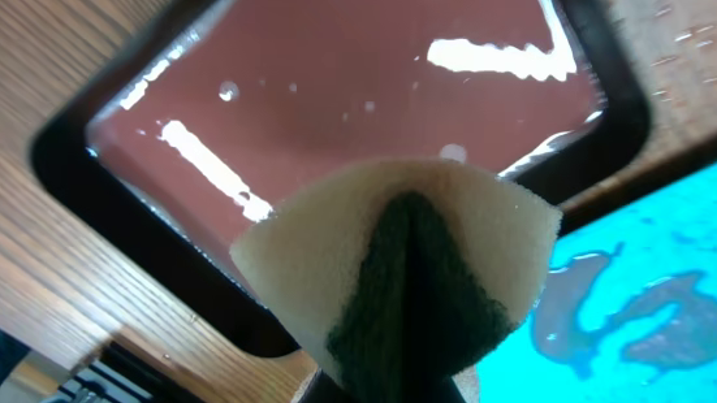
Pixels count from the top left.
[INFO] distance camera to pixel x=163, y=237 (centimeters): 27.0
[INFO] range offset pixel x=677, y=312 behind pixel x=486, y=72 (centimeters): 7.0
[INFO] pixel x=409, y=81 depth (from camera) (centimeters): 22.5
[INFO] camera-to-pixel x=285, y=269 distance (centimeters): 7.3
[INFO] depth to pixel x=188, y=27 (centimeters): 21.7
[INFO] direct distance pixel x=188, y=27–pixel x=163, y=237 (centimeters): 12.8
[INFO] sensor-to-pixel x=689, y=285 distance (centimeters): 27.9
